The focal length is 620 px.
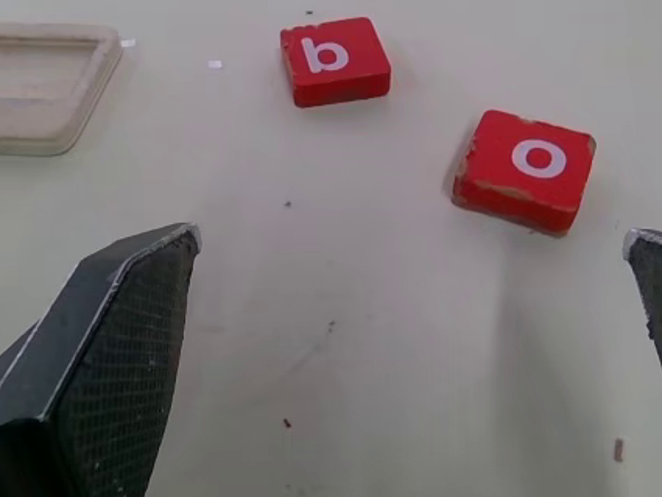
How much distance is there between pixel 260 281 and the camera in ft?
0.47

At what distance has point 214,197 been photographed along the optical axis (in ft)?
0.52

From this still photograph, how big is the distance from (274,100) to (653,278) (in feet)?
0.39

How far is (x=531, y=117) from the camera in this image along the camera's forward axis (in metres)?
0.18

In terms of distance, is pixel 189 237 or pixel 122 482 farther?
pixel 189 237

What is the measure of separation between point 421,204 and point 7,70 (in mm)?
136

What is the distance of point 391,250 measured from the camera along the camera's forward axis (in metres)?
0.15

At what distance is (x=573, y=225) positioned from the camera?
6.07 inches

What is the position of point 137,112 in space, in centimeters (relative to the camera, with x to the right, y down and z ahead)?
(-5.7, -4.0, 17.7)

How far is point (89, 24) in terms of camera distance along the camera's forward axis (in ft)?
0.64

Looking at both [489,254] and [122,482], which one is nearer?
[122,482]

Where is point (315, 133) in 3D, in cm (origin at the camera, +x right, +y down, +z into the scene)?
(-0.5, -3.3, 17.3)

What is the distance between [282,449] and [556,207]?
0.08 meters

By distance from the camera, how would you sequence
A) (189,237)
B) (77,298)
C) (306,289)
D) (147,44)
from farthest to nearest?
(147,44) → (306,289) → (189,237) → (77,298)

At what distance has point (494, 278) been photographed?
0.14 meters

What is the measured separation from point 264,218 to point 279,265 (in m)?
0.01

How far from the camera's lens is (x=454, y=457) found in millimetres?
119

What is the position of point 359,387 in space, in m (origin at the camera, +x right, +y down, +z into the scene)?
(0.006, 0.028, 0.127)

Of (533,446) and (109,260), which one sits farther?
(533,446)

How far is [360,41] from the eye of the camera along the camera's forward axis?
0.602 feet

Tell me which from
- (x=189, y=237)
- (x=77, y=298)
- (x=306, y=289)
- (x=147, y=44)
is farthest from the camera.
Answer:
(x=147, y=44)

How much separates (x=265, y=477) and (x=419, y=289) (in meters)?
0.05
